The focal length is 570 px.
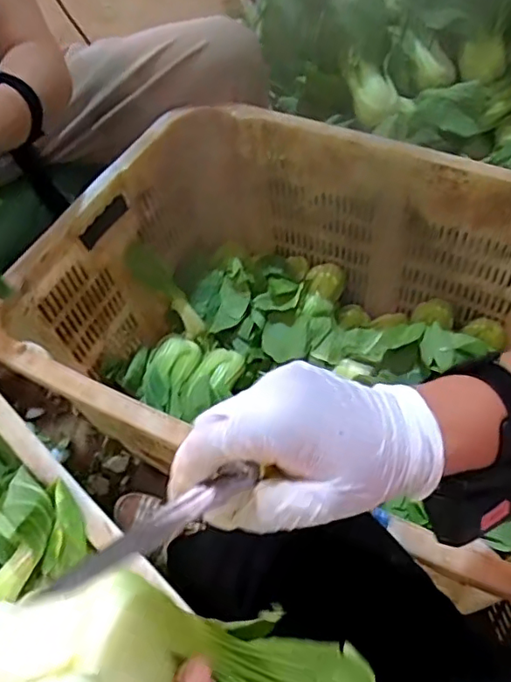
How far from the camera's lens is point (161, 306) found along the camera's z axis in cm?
92.6

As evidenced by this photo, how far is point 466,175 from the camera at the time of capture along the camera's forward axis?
702 mm

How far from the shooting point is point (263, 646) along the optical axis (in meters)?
0.250

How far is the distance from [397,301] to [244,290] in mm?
252

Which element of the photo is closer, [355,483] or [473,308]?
[355,483]

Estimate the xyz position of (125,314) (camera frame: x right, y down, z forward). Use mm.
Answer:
(-193, -40, 876)

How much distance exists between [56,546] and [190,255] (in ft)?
2.091

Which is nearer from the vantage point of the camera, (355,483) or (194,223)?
(355,483)

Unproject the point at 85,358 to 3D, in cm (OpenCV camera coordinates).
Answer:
(-23.5, 2.6, 81.4)

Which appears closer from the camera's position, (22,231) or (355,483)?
(355,483)

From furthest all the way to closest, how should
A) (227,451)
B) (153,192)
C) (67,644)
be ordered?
(153,192) > (227,451) > (67,644)

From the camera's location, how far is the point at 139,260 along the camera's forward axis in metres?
0.848

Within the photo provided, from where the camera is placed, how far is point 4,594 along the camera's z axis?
489mm

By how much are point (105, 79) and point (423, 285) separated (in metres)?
0.539

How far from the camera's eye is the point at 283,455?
253 millimetres

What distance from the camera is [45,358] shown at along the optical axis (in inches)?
23.70

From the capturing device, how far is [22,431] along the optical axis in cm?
54.8

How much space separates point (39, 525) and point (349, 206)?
0.607 metres

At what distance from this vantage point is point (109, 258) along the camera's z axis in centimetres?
80.5

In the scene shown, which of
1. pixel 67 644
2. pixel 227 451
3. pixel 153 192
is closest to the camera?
pixel 67 644

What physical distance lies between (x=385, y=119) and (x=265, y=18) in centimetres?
33.6

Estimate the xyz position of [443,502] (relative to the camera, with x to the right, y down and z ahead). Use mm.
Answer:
(110, 94, 324)

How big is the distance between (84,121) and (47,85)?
131 millimetres
